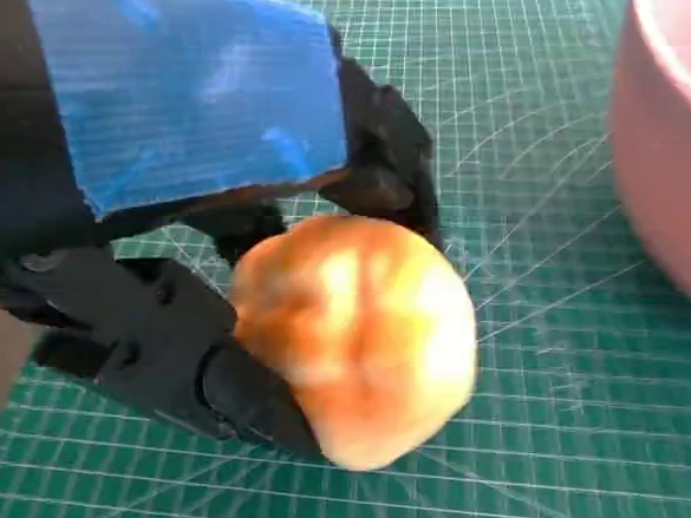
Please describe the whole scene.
A black gripper with a blue patch on it is closed around a shiny, golden-brown bun. Below is a green mat with grid lines and pale scratch-like marks. Part of a pink, curved container shows at the right edge.
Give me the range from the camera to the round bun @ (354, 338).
In camera coordinates, the round bun @ (354, 338) has a depth of 0.104 meters.
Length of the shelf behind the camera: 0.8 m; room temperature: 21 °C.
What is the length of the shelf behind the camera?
0.8 m
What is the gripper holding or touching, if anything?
A round, golden-brown bun
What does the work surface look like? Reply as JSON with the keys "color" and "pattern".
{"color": "green", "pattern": "grid lines"}
